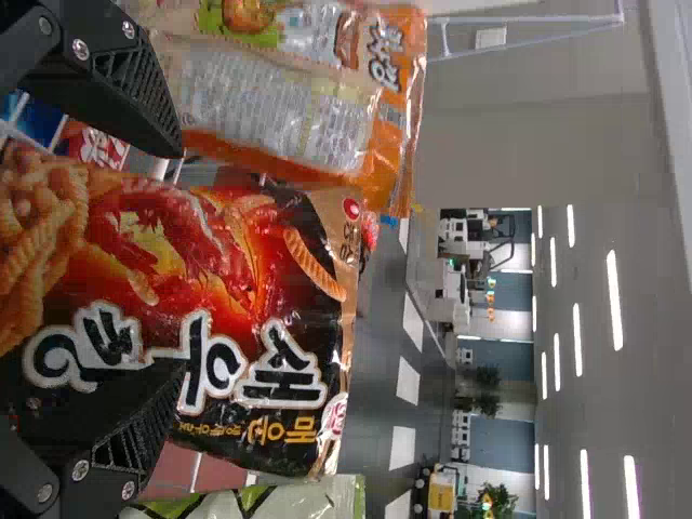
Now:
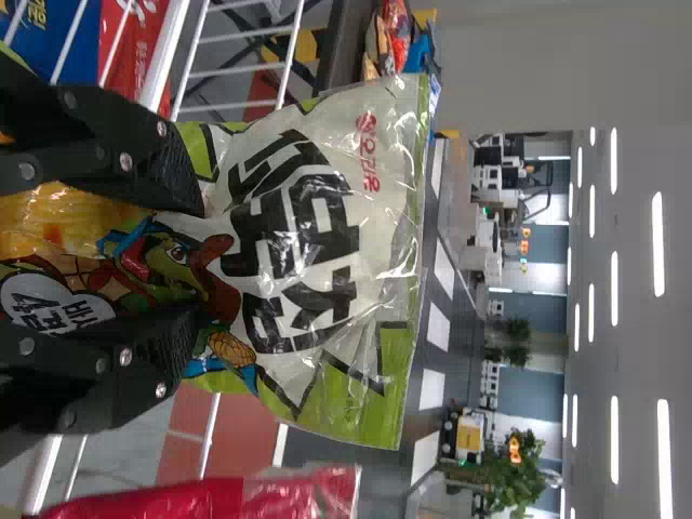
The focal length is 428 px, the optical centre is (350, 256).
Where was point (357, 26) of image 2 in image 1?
hidden
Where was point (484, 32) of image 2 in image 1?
[443, 122]
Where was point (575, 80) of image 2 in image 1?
[528, 166]
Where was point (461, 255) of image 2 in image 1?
[429, 307]
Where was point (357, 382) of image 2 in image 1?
out of view
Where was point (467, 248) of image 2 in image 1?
[435, 300]
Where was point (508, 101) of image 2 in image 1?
[468, 181]
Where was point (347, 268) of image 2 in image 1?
out of view
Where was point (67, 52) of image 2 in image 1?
hidden
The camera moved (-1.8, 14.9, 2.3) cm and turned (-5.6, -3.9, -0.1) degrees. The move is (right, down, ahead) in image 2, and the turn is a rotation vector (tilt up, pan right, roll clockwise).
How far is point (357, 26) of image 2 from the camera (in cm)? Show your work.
In image 1: hidden, so can't triangulate
Estimated depth ≈ 100.1 cm
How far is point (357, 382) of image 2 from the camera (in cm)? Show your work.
In image 1: out of view, so can't triangulate
Estimated depth ≈ 17.0 cm
